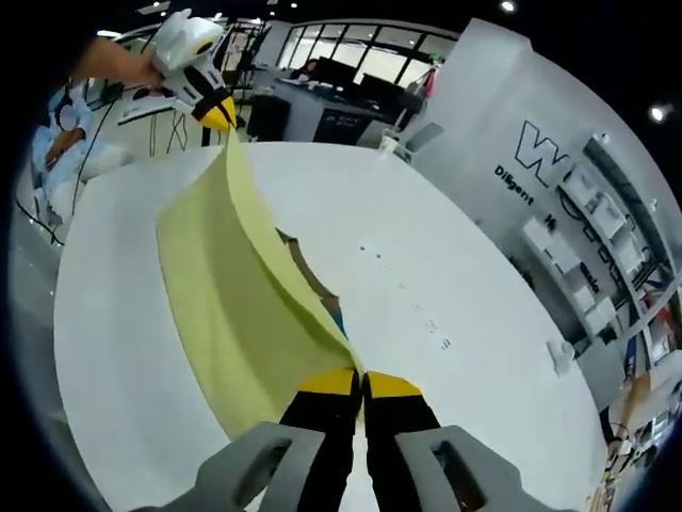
What's the distance from my viewpoint to the spot at pixel (435,411)?
The depth is 10.1 inches.

Compute the depth of the spot at pixel (404,104) in camera coordinates.
It's roughly 75.6 inches from the lens.

The spot at pixel (281,134) — depth?
It's about 85.8 inches away.

Next, the distance between the spot at pixel (435,411) and the spot at pixel (404,104).
Straight line: 102.1 inches.

